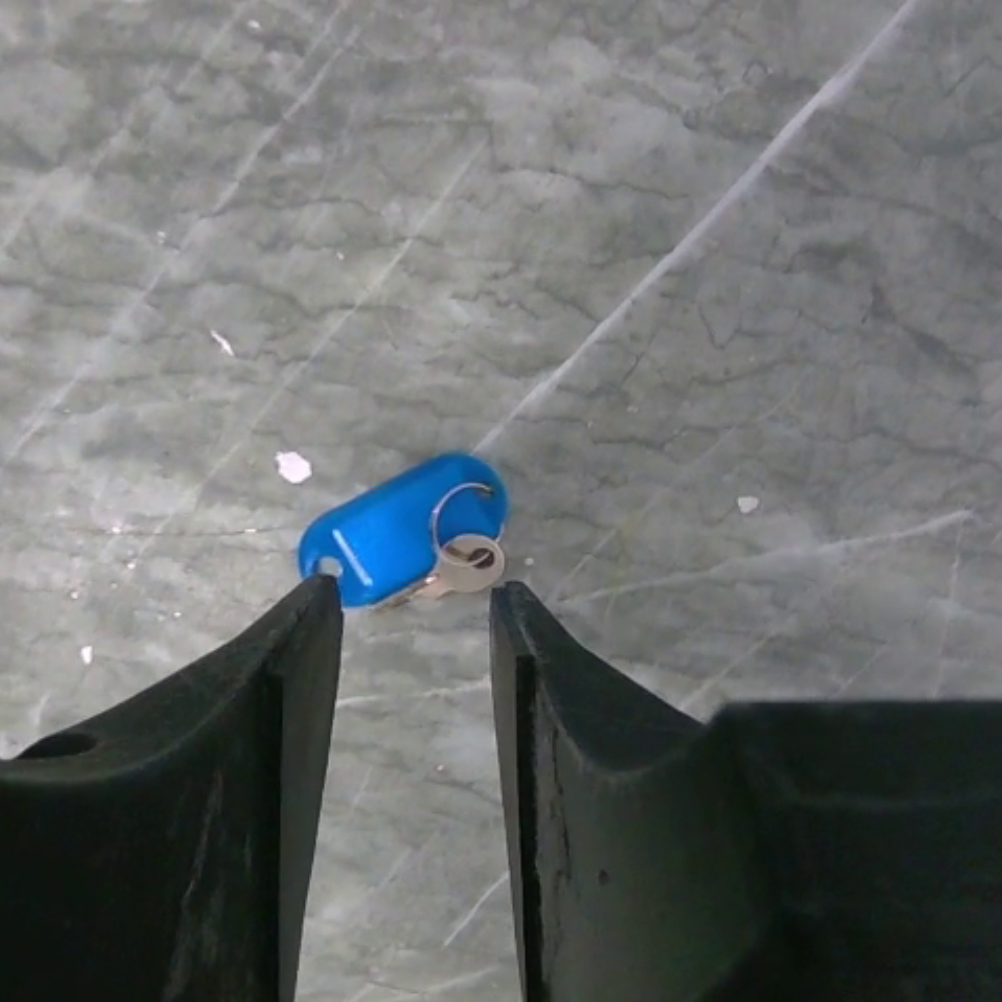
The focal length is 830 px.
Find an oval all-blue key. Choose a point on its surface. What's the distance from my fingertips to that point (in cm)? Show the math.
Where the fingertips would meet: pixel (429, 589), depth ≈ 14.9 cm
Oval all-blue key: pixel (373, 542), depth ≈ 17.7 cm
Forward = object depth - fingertip depth = 17.7 - 14.9 = 2.8 cm
Right of the fingertips ≈ -1.3 cm
Down from the fingertips ≈ -0.7 cm
Distance = √(forward² + right² + down²) = √(2.8² + (-1.3)² + (-0.7)²) = 3.2 cm
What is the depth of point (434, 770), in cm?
19.5
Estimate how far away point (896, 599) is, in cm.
17.9
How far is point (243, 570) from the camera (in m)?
0.185
